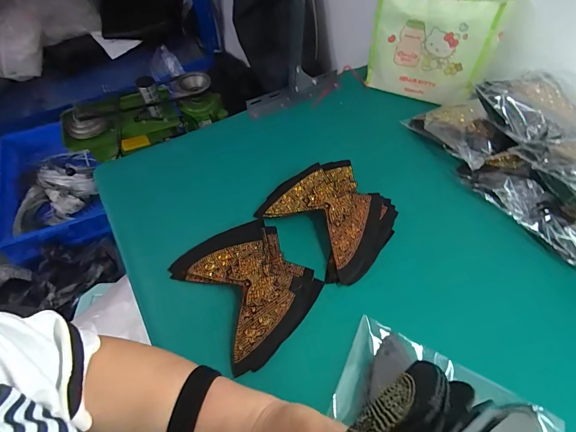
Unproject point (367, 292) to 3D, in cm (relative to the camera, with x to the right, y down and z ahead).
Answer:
(19.6, 18.7, 84.5)

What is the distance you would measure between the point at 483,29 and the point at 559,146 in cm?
28.7

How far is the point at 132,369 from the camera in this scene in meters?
0.298

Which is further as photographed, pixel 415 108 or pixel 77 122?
pixel 77 122

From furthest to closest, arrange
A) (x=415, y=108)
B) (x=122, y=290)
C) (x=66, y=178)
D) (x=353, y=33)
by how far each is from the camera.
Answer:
1. (x=66, y=178)
2. (x=353, y=33)
3. (x=122, y=290)
4. (x=415, y=108)

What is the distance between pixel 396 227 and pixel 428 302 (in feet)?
0.609

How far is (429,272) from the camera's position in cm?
77.9

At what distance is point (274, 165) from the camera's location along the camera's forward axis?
0.894 m

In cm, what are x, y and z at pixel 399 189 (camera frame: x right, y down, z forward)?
(27.0, -6.5, 83.2)

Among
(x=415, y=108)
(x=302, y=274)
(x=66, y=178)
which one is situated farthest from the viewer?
(x=66, y=178)

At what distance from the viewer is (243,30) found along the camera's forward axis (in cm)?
136.3

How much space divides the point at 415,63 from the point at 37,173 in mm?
1539

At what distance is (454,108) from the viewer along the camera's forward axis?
2.317 feet

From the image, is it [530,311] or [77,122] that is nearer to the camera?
[530,311]

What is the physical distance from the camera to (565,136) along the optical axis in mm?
583

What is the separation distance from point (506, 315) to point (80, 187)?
5.168ft

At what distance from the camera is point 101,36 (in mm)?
1766

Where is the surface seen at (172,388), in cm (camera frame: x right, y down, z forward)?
(-10.0, 15.0, 29.9)

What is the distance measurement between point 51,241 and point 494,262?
146.7 cm

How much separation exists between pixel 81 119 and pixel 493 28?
112.5 centimetres

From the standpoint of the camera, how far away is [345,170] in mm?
653

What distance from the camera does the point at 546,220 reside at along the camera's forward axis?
0.577 metres

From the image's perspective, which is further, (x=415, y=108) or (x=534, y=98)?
(x=415, y=108)
